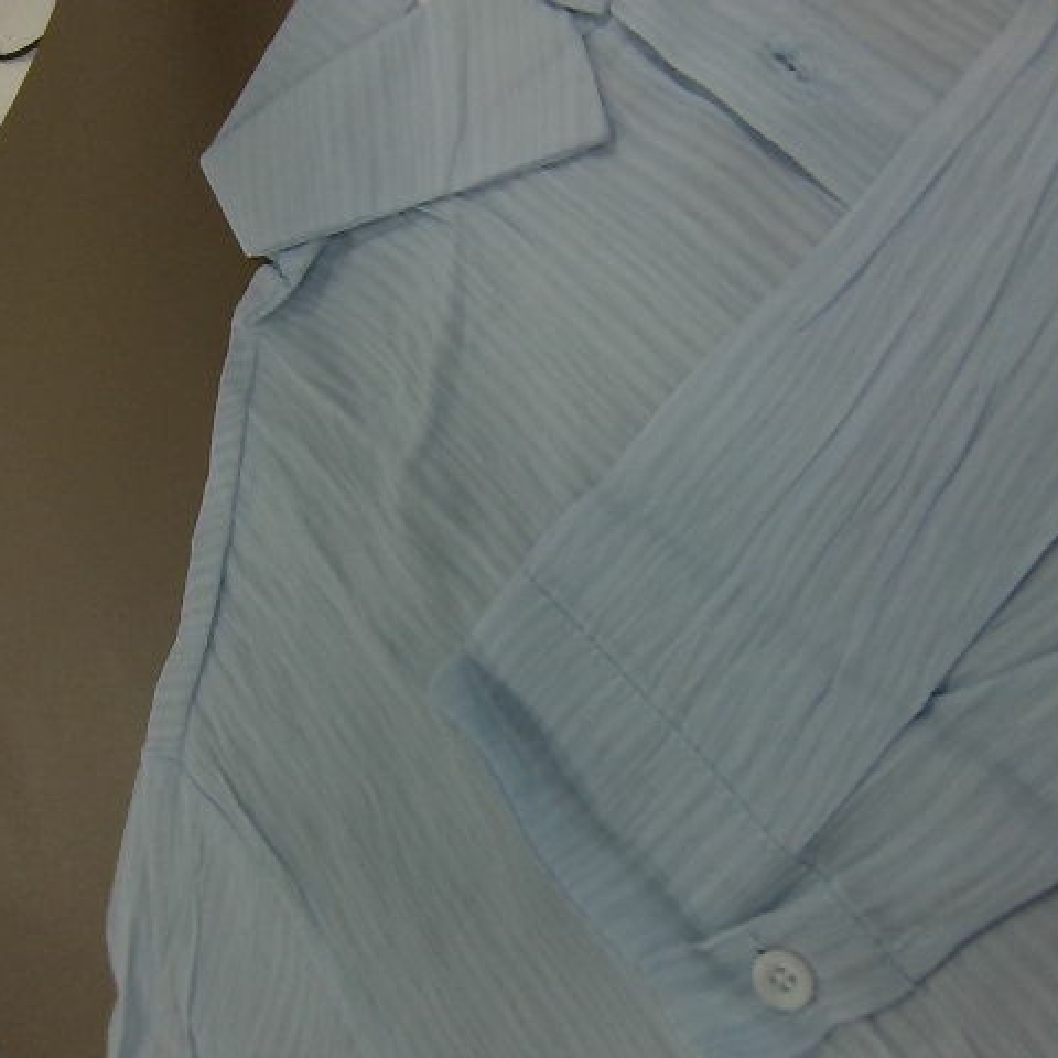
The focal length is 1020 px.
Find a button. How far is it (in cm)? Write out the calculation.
Position in the image: (781, 979)
Edge pixels: (752, 979), (814, 979)
Apparent size = 814 - 752 = 62 px
Physical size ≈ 1.3 cm
Distance from the camera = focal length × physical size / apparent size = 1020 × 1.3 / 62 = 21.4 cm
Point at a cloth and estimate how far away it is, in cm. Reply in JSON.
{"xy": [845, 314], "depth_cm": 21.2}
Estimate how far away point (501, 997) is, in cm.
25.0
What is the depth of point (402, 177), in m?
0.277
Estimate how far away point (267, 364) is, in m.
0.302
